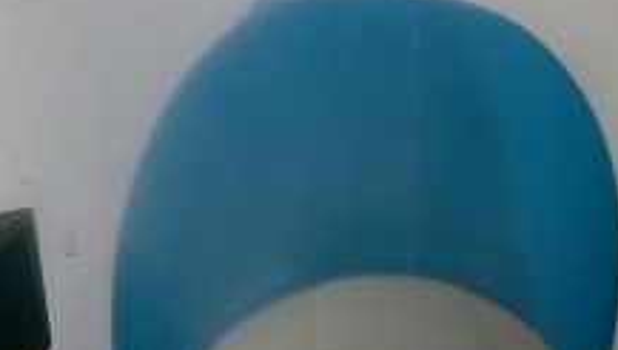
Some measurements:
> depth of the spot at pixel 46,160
The range from the camera to the spot at pixel 46,160 is 22.2 centimetres.
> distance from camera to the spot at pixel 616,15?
Seen from the camera, the spot at pixel 616,15 lies at a depth of 20.9 centimetres.
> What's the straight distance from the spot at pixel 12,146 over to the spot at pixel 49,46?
The spot at pixel 49,46 lies at a distance from the spot at pixel 12,146 of about 4.0 centimetres.
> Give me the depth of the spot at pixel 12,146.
Along the camera's viewing axis, the spot at pixel 12,146 is 22.0 centimetres out.
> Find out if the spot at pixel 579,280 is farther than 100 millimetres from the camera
No
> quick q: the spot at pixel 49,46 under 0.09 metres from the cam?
No
